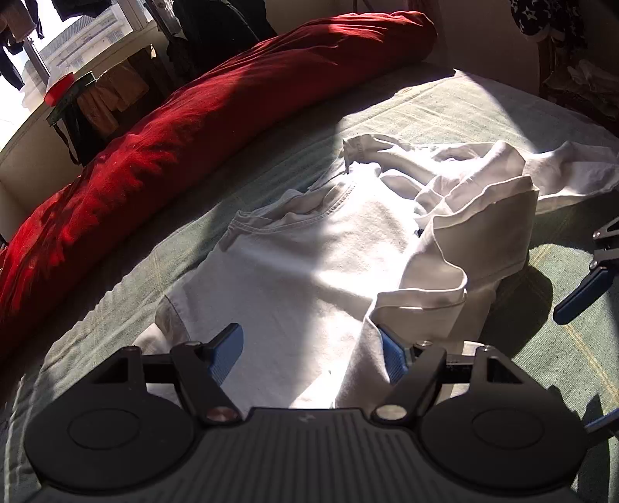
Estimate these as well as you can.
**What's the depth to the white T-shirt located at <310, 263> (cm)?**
28

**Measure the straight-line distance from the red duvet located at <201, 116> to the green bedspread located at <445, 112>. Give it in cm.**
42

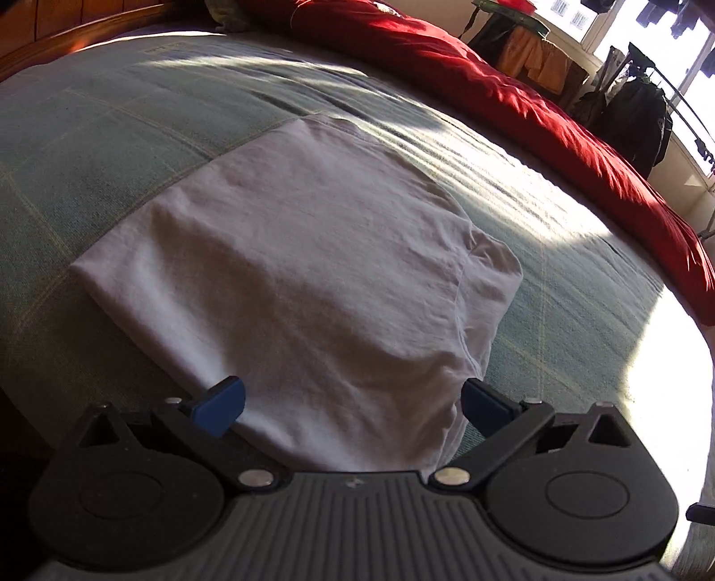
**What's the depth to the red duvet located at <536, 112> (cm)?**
58

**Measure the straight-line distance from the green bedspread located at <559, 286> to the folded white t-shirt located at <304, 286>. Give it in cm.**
28

